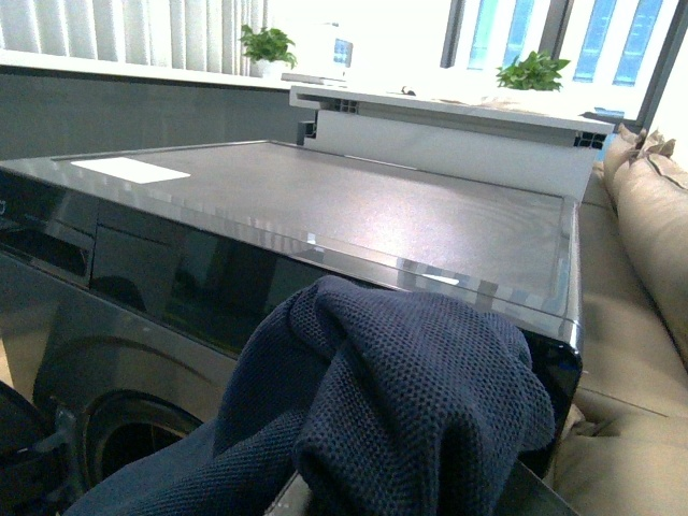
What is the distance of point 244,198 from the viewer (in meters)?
0.467

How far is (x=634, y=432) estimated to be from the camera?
41.2 cm

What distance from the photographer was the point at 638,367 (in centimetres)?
54.2

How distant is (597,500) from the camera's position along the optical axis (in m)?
0.333

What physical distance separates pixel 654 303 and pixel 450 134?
0.464m

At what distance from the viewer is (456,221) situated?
475mm

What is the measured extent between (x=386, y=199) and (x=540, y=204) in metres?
0.244

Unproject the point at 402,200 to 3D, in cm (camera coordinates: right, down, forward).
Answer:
(7.4, -7.9, 54.3)

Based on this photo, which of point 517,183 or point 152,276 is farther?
point 517,183

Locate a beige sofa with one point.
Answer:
[646,280]

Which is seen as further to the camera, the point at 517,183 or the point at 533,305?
the point at 517,183

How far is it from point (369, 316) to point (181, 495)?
5.6 cm

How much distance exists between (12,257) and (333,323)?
53.4 cm

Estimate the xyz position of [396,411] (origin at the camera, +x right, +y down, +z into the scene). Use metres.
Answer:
(0.007, 0.021, 0.061)

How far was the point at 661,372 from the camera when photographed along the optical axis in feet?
1.755

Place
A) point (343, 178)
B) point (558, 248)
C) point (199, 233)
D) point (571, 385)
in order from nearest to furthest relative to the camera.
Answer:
point (571, 385) → point (199, 233) → point (558, 248) → point (343, 178)

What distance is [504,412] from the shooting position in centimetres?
6.5

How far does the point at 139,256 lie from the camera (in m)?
0.383
